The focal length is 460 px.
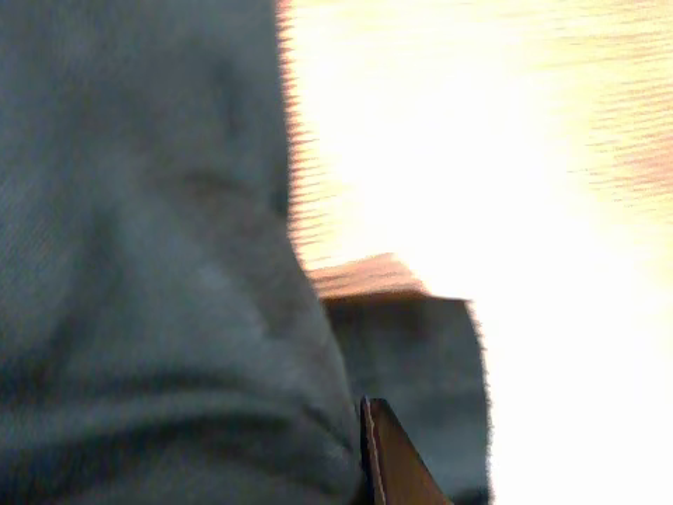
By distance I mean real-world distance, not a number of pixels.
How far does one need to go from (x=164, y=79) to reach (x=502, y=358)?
11.2cm

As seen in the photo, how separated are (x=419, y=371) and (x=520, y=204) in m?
0.054

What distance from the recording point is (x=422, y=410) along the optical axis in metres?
0.119

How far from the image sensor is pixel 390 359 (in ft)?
0.382

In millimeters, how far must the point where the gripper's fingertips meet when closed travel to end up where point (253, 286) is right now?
36

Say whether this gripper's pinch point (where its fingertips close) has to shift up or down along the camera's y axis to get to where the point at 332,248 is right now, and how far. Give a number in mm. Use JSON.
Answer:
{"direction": "up", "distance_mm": 36}

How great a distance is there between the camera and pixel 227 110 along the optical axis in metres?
0.101

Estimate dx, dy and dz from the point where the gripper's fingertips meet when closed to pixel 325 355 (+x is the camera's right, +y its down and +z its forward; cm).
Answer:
(-0.7, -1.0, 1.2)

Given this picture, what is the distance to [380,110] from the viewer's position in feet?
0.370

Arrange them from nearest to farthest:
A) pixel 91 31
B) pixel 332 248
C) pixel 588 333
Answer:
pixel 91 31 → pixel 332 248 → pixel 588 333

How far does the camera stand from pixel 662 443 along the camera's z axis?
0.488 ft

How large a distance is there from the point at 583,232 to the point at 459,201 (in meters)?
0.043

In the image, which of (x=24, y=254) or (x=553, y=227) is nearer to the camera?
(x=24, y=254)

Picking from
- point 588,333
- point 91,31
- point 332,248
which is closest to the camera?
point 91,31

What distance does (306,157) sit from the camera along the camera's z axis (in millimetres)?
110

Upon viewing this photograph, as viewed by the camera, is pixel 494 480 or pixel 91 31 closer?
pixel 91 31

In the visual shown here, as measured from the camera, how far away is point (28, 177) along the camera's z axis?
9.1cm

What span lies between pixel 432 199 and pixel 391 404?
0.054 meters

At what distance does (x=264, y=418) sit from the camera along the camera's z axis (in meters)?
0.099

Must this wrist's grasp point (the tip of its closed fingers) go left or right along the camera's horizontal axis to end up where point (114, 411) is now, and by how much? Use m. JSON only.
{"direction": "left", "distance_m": 0.051}

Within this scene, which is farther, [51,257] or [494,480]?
[494,480]

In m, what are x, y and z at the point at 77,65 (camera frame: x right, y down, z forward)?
(-0.050, -0.036, 0.091)

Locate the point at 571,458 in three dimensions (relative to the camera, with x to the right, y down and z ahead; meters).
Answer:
(0.075, 0.065, 0.140)

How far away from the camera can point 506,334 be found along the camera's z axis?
0.424 feet

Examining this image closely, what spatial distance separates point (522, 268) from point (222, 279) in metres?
0.083

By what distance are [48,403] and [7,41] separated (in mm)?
71

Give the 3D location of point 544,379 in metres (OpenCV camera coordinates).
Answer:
(0.063, 0.038, 0.134)
